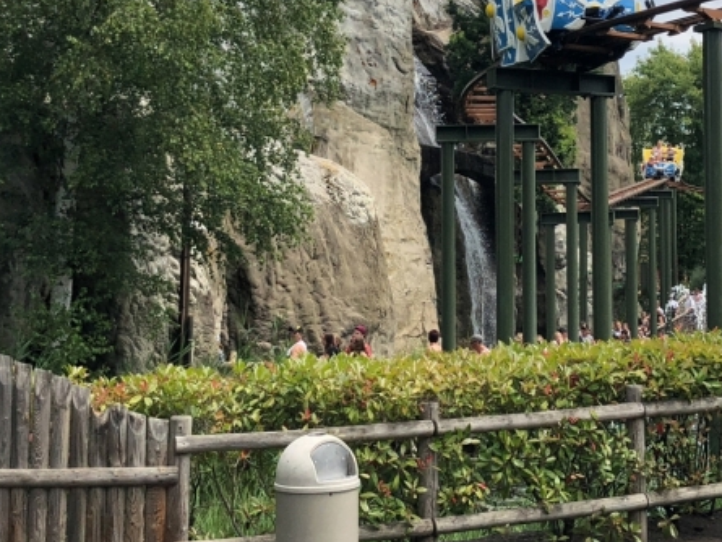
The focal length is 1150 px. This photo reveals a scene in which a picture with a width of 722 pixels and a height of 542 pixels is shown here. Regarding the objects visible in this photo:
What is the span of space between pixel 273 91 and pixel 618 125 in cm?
2748

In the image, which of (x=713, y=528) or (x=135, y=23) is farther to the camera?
(x=135, y=23)

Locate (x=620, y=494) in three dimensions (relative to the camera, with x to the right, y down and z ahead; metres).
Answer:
(1.63, 1.39, 7.25)

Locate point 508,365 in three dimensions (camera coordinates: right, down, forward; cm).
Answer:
(91, 58, 712)

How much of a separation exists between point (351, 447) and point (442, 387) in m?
0.65

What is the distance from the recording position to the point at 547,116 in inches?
1397

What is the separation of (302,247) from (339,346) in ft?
13.5

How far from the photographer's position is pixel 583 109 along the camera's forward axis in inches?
1558

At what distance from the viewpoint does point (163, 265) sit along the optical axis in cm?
1617

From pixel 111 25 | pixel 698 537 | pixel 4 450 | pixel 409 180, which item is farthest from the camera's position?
pixel 409 180

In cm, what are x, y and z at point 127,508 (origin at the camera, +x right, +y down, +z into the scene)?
(-116, 118, 610)

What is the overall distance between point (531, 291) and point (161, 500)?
12.8 meters

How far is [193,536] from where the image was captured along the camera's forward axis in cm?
688

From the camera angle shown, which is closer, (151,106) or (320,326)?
(151,106)

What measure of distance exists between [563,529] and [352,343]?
6.00 meters

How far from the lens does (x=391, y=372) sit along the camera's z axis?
6898 millimetres

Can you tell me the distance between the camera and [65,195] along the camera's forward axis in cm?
1388

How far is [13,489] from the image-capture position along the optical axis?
19.8 ft

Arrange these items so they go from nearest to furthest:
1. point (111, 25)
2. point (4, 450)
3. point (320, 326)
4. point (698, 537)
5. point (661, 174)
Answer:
point (4, 450) → point (698, 537) → point (111, 25) → point (320, 326) → point (661, 174)

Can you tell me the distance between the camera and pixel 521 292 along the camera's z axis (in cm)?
3386

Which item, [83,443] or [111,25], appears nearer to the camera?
[83,443]

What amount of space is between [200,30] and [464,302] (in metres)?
15.7

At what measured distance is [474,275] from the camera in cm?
2769
